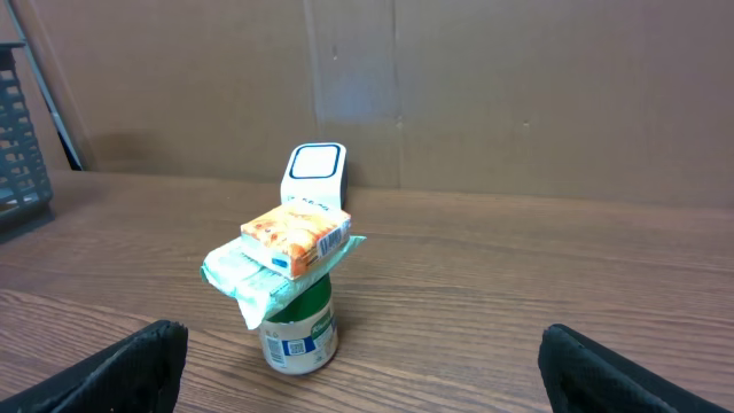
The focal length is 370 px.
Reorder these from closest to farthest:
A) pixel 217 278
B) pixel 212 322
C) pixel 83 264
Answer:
pixel 217 278 < pixel 212 322 < pixel 83 264

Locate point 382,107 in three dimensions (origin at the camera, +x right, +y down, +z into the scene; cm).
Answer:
(3.0, -15.9, 60.7)

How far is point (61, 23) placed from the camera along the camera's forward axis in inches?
30.33

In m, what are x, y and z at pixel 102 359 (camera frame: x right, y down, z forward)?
(-0.050, 0.030, 0.070)

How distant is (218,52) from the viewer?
0.67 metres

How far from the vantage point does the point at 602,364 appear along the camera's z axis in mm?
71

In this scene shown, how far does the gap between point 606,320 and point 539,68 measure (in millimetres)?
341

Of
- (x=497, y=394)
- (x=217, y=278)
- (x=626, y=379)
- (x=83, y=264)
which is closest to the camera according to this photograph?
(x=626, y=379)

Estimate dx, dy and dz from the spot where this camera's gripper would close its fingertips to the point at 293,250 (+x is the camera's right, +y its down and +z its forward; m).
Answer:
(-0.049, -0.003, 0.163)

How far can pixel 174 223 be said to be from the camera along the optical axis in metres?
0.60

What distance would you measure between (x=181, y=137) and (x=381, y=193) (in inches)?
17.87

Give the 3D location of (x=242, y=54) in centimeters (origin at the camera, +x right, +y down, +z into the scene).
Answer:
(-21.4, -26.5, 65.3)

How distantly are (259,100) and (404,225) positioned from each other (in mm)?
363

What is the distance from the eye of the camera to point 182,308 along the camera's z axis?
403 mm

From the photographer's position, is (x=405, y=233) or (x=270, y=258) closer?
(x=270, y=258)

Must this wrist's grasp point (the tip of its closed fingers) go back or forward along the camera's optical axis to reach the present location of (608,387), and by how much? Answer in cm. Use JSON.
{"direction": "back", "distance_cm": 2.6}

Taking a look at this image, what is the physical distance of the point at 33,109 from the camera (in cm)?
89.3

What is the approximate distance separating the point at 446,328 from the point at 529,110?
1.164ft

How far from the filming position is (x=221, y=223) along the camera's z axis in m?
0.58

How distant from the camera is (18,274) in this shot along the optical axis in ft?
1.60

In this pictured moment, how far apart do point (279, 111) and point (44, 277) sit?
420mm

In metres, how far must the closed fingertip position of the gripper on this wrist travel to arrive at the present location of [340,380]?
0.24

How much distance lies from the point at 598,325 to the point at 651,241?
0.631 feet

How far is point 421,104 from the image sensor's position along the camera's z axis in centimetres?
58.5

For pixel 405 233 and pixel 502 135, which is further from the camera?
pixel 502 135

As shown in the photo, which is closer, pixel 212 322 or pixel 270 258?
pixel 270 258

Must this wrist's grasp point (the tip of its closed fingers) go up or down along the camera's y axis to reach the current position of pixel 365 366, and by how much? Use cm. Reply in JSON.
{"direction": "down", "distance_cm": 10.2}
